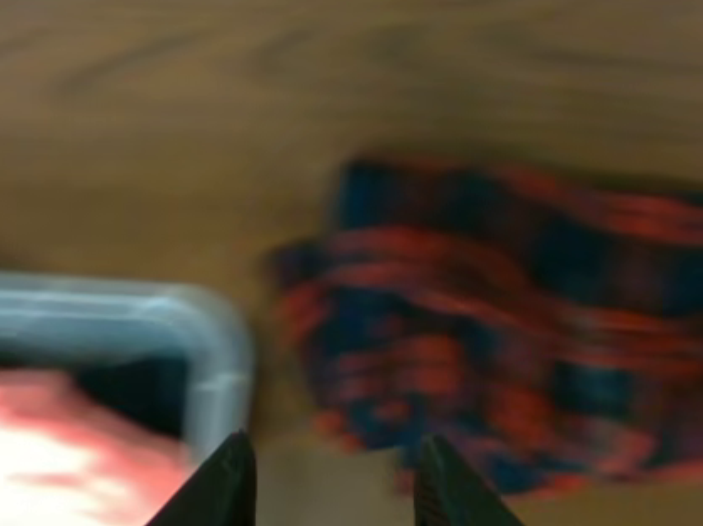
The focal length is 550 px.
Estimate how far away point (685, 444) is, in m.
0.286
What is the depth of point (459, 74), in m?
0.379
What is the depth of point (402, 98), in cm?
37.6
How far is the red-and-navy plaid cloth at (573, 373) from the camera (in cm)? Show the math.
Physical span ≈ 17.7 cm
Edge pixels: (565, 487), (588, 187)
Span in the image = √((588 − 565)² + (487 − 187)²) = 301 px
Depth = focal length × physical span / span in the image = 550 × 17.7 / 301 = 32.3 cm
